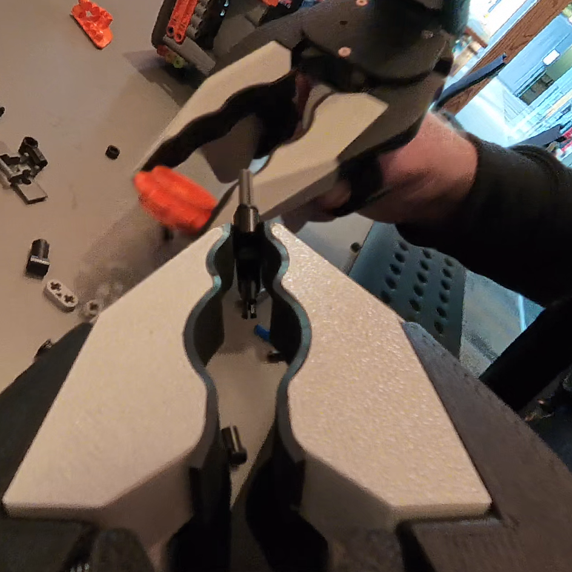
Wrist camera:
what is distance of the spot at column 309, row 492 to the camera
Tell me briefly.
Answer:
The spot at column 309, row 492 sits 7.1 cm from the camera.
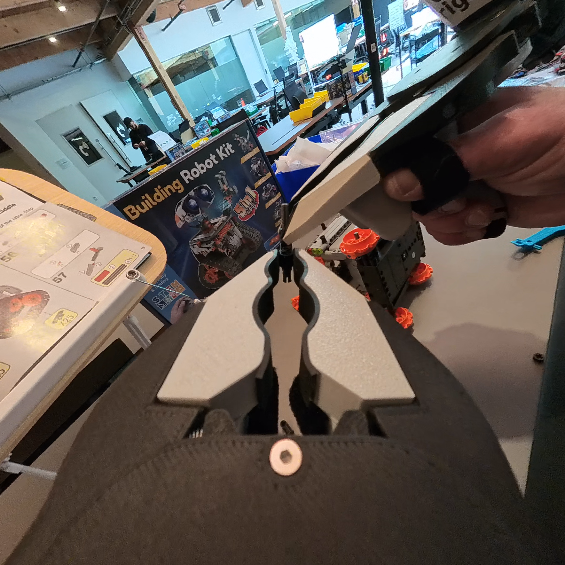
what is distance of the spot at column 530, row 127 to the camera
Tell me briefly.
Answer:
The spot at column 530, row 127 sits 12.0 cm from the camera.
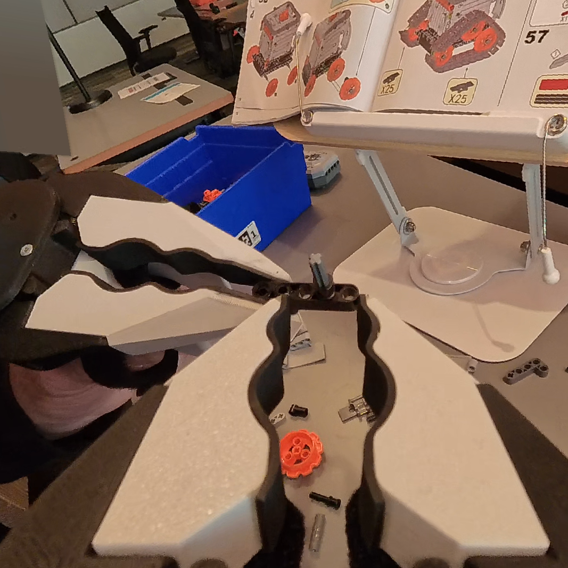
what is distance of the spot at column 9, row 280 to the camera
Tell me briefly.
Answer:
The spot at column 9, row 280 sits 19.0 cm from the camera.
